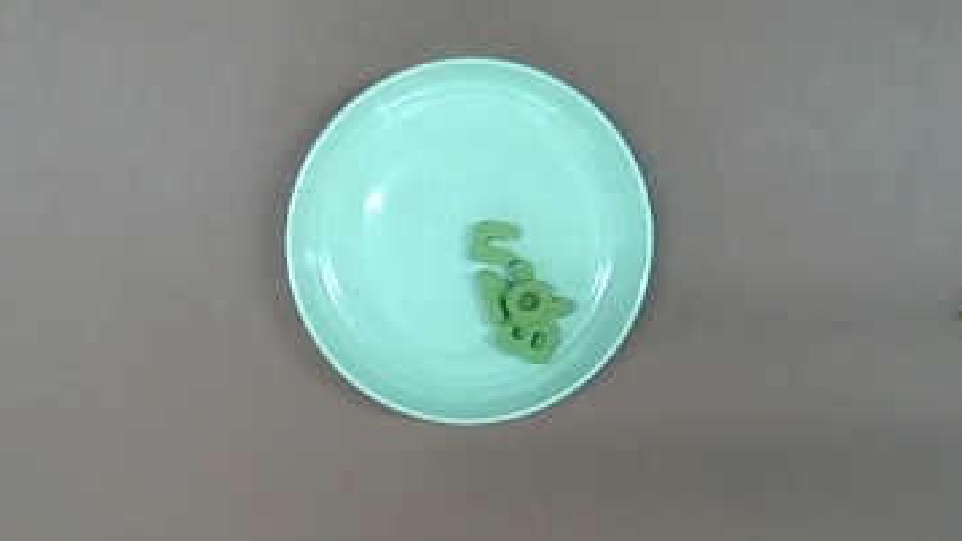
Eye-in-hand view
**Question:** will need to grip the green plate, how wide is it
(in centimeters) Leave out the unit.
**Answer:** 19.9

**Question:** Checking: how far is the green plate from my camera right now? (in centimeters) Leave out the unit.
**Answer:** 58.0

